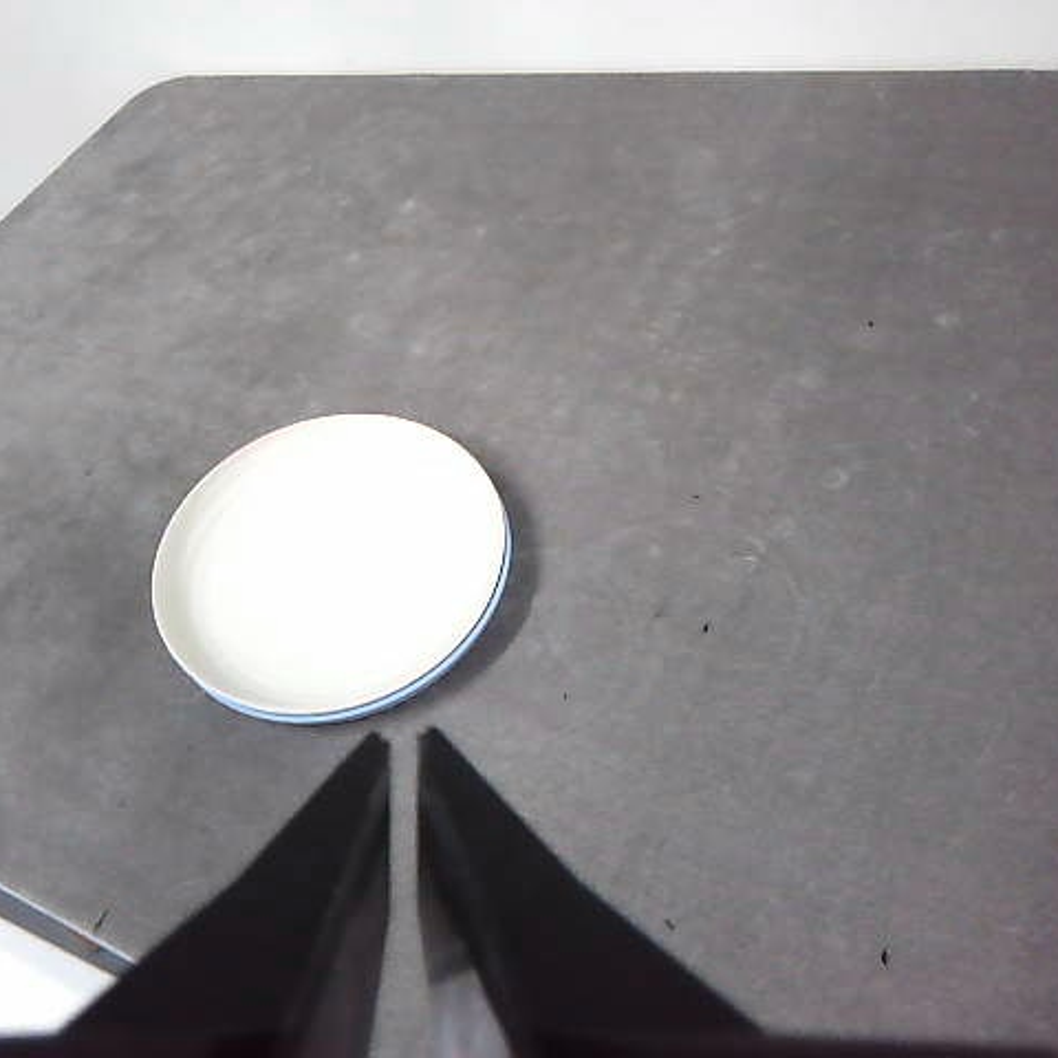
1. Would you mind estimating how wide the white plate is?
About 20.0 cm
